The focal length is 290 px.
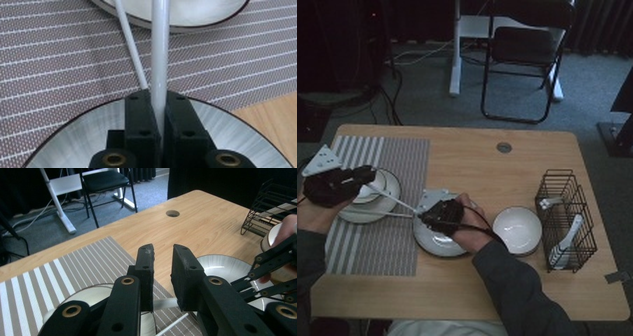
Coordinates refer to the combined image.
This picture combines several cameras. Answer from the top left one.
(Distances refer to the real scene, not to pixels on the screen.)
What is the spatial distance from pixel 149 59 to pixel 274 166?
0.115m

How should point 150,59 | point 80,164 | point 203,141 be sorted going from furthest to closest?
point 150,59 > point 80,164 > point 203,141

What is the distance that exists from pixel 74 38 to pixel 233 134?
5.18 inches

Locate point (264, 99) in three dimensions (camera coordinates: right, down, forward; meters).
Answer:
(0.096, 0.013, 0.246)

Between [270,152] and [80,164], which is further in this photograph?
[270,152]

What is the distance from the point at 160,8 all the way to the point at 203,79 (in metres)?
0.153

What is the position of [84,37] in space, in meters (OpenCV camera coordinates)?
(-0.049, -0.036, 0.218)

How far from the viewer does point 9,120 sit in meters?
0.172

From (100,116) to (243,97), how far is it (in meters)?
0.135

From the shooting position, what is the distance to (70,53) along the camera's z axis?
0.208 metres

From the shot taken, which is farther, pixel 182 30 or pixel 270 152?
pixel 182 30

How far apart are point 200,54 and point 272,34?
3.51 inches

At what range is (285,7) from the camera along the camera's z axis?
31.6 centimetres

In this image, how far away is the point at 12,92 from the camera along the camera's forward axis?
0.592 feet

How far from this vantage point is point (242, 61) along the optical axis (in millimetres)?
259

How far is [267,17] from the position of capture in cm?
29.8

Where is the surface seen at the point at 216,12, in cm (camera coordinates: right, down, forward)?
(5.7, -6.1, 25.4)

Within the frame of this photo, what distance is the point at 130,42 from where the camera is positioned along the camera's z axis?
7.68 inches

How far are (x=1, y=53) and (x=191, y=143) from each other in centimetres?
16.6

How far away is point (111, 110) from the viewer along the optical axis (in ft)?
0.514

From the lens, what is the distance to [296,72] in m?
0.274

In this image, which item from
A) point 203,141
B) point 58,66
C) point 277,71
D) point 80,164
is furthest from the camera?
point 277,71

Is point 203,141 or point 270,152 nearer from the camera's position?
point 203,141
